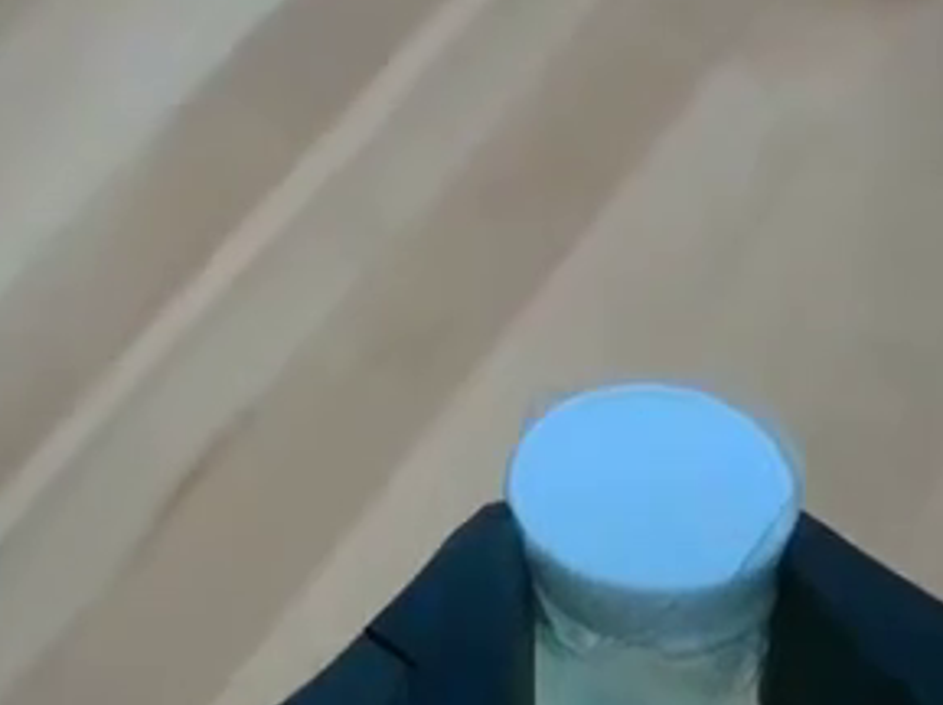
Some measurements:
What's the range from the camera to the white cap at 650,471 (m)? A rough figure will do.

Roughly 0.10m.

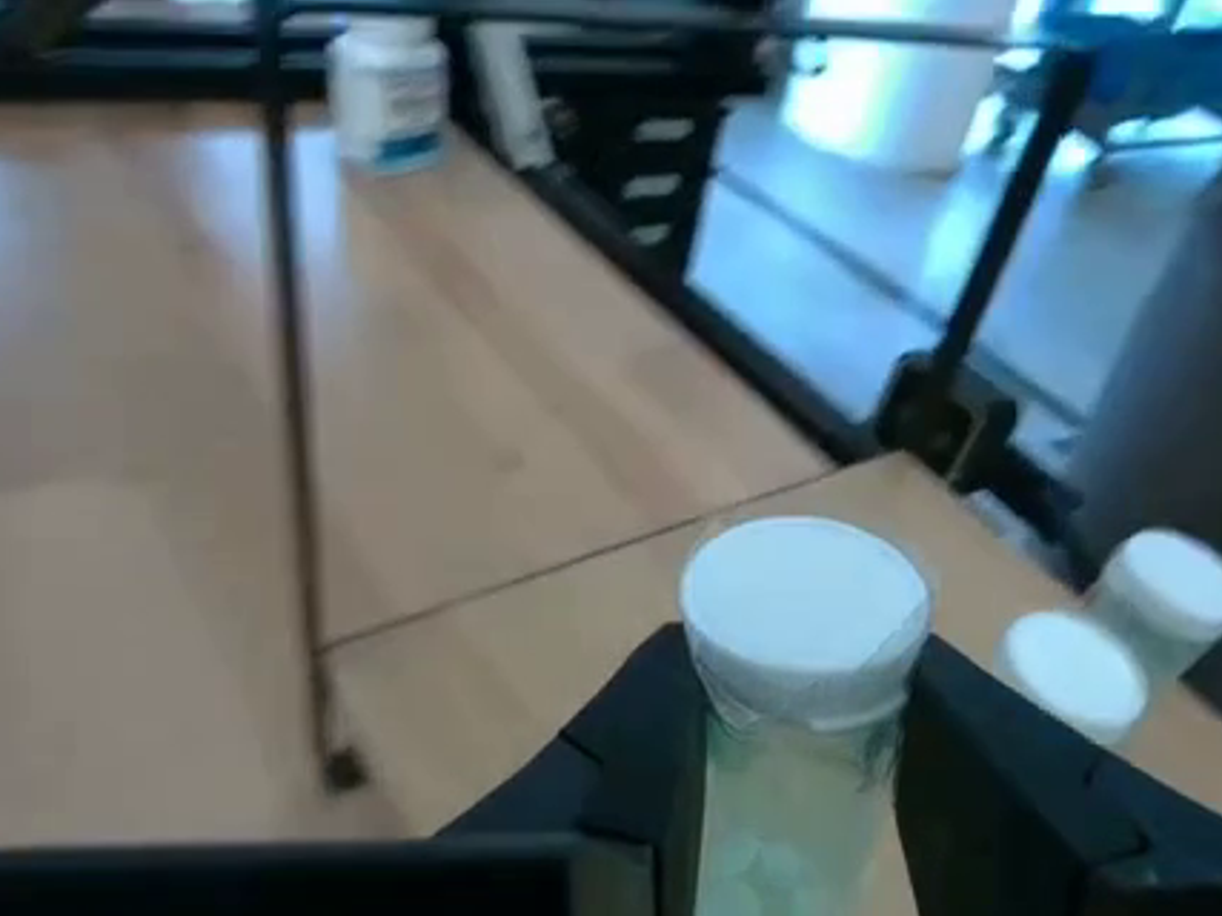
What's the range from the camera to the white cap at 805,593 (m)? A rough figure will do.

Roughly 0.10m.

